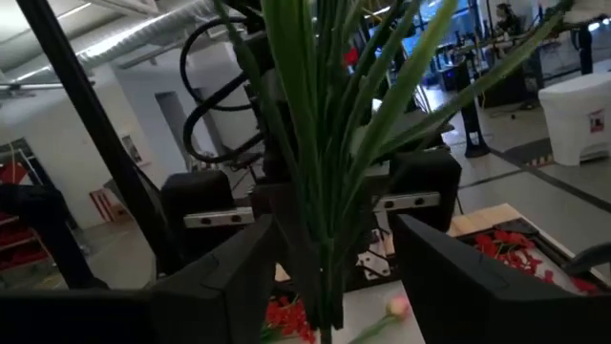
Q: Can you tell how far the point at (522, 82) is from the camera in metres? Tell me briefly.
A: Around 4.02 meters.
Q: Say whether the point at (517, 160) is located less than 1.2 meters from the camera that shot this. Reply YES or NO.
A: NO.
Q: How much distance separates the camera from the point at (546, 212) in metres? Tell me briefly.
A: I'd estimate 1.99 meters.
